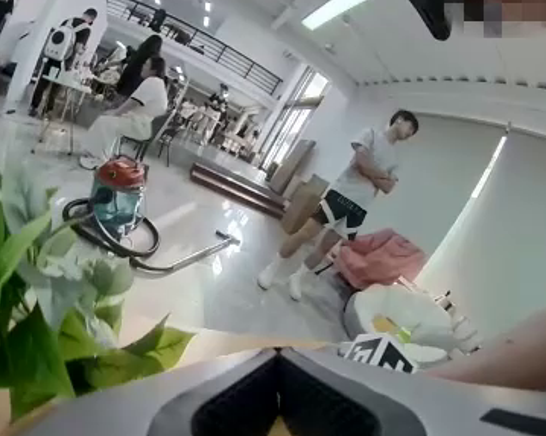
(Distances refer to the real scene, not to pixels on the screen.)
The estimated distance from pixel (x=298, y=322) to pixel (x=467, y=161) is 8 feet.
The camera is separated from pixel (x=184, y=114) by 18 feet.
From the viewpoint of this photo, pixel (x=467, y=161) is 7 feet away.
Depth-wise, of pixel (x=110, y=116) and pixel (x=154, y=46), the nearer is pixel (x=110, y=116).
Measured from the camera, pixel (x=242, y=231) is 8 feet away.
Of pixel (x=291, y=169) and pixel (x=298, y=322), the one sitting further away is pixel (x=291, y=169).
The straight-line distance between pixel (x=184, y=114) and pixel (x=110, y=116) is 14 feet.
